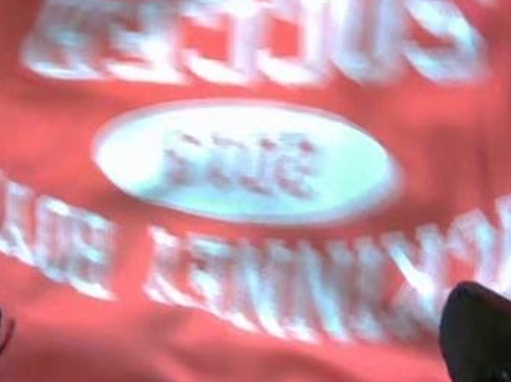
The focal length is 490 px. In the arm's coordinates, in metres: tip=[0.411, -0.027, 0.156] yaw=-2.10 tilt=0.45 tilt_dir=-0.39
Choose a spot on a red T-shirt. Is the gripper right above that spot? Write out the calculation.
Red T-shirt: pixel (237, 84)
Where the gripper would land: (237, 203)
Error right in the image ~ -0.001 m
Error up in the image ~ 0.059 m
Image right, in the arm's axes = (cos(yaw), sin(yaw)) = (cos(-2.10), sin(-2.10)) = (-0.505, -0.863)
Image up, in the arm's axes = (-sin(yaw), cos(yaw)) = (0.863, -0.505)
Move = error right * image right + error up * image up = -0.001 * (-0.505, -0.863) + 0.059 * (0.863, -0.505) = (0.051, -0.029) m
Target = tip + move = (0.411, -0.027) + (0.051, -0.029) = (0.462, -0.056) m
Length of the move = sqrt(0.051**2 + (-0.029)**2) = 0.059 m
Lined up (within 0.02 m)? 0.059 >= 0.02, so no
